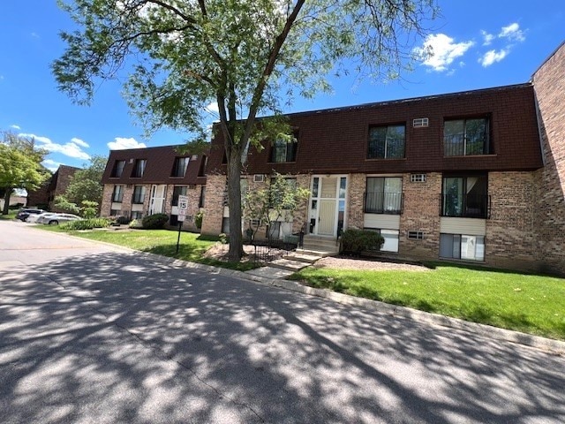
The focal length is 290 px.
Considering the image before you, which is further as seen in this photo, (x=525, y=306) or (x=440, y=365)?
(x=525, y=306)

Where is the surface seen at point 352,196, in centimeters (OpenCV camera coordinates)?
(362, -80, 1514)

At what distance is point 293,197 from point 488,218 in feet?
28.5

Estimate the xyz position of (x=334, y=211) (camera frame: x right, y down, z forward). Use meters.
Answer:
(2.74, -0.02, 15.55)

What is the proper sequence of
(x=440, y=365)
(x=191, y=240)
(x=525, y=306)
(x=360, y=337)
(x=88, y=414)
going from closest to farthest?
1. (x=88, y=414)
2. (x=440, y=365)
3. (x=360, y=337)
4. (x=525, y=306)
5. (x=191, y=240)

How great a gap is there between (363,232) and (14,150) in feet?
157

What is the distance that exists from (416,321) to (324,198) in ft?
34.0

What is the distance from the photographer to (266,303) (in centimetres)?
631

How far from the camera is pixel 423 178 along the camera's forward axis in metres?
14.0

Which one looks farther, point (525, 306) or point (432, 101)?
point (432, 101)

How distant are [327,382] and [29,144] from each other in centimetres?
6009

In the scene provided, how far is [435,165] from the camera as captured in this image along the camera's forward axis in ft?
44.2

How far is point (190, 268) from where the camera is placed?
410 inches

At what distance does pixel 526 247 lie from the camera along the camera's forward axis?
12.1 metres

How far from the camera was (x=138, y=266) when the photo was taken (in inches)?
388

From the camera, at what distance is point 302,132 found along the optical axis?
1686cm

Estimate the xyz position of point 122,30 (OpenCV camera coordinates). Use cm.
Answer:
(-637, -721, 1166)

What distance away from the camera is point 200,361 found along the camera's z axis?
11.5ft

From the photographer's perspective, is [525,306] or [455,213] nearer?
[525,306]

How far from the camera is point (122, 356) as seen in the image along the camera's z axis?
351 cm

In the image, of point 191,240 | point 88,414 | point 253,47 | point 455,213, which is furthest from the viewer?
point 191,240

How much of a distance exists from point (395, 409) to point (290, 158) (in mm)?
15175

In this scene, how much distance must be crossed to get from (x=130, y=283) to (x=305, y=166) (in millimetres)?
10955
